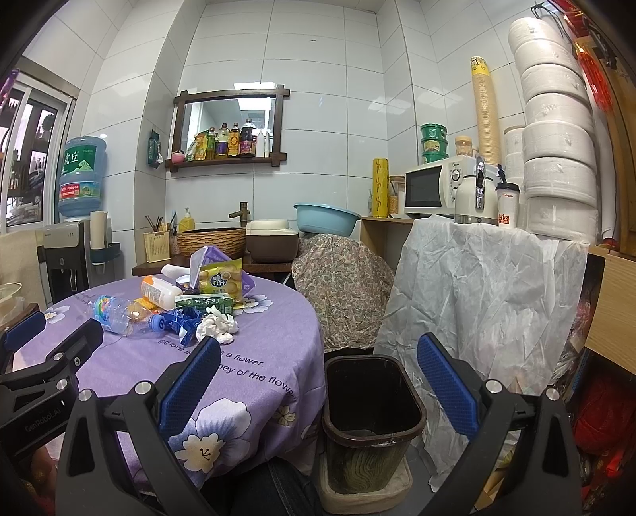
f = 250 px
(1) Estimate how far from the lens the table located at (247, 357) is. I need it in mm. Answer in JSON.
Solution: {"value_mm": 348}
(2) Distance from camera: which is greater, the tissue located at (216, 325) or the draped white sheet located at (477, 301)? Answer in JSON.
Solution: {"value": "draped white sheet"}
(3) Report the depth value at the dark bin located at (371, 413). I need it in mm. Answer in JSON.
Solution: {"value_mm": 646}
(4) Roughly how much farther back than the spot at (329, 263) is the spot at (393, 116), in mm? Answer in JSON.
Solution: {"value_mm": 287}
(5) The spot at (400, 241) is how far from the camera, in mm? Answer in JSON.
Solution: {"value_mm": 1423}
